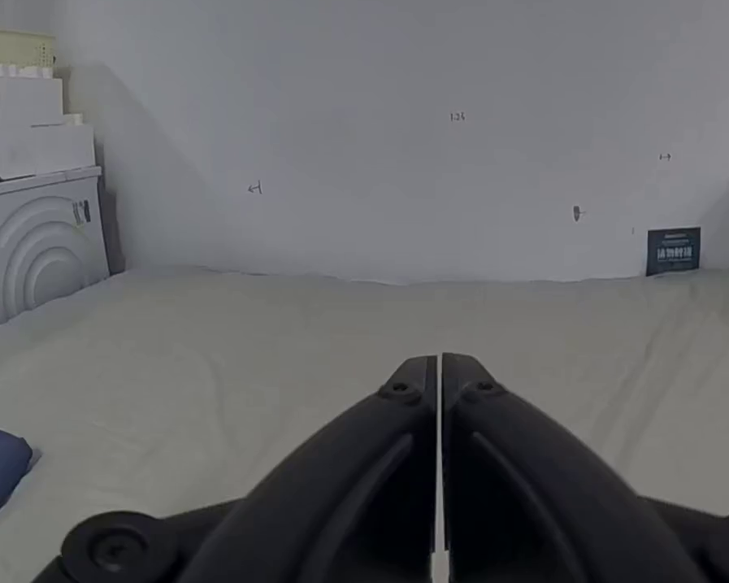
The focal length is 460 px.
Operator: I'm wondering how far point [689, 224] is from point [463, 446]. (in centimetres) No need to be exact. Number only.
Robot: 141
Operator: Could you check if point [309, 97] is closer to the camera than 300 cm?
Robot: Yep.
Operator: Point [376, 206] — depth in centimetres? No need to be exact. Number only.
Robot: 134
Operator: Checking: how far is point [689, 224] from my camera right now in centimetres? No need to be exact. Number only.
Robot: 113
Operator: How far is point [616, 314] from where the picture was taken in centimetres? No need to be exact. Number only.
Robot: 93
